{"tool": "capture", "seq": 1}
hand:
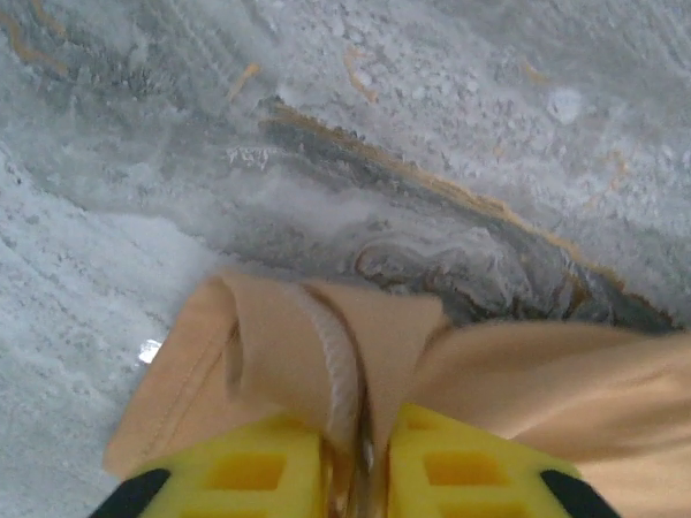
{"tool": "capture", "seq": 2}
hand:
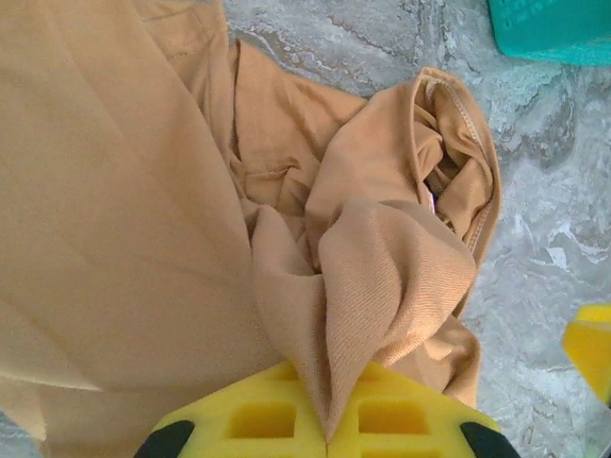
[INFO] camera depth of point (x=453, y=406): 0.067 m
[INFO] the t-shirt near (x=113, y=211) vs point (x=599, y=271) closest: the t-shirt near (x=113, y=211)
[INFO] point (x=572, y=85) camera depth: 0.421 m
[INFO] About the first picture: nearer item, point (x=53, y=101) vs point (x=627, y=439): point (x=53, y=101)
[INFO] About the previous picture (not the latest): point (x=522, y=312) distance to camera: 0.152 m
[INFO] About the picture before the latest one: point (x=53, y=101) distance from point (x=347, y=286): 0.100 m
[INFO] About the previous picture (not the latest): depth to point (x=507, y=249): 0.146 m
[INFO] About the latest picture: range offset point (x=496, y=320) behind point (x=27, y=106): 0.166 m
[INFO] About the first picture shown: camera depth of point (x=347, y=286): 0.145 m
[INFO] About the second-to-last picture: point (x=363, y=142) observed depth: 0.134 m
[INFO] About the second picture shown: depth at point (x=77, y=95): 0.168 m
